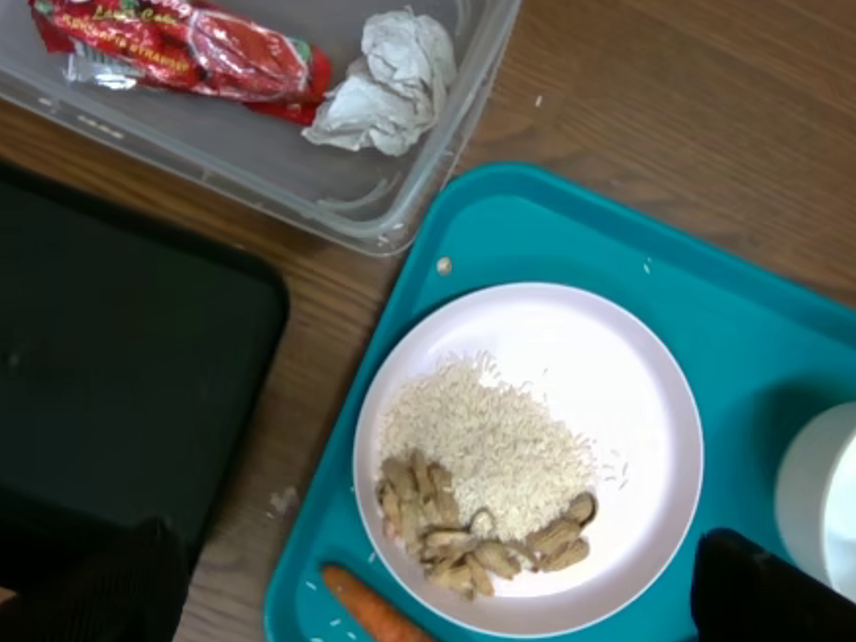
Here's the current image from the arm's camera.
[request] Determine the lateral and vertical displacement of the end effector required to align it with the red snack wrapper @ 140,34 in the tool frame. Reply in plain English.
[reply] Move the gripper 5.7 inches to the left and 2.6 inches up.
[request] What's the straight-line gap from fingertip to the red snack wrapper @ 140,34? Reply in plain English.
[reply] Around 12.1 inches, I'd say.
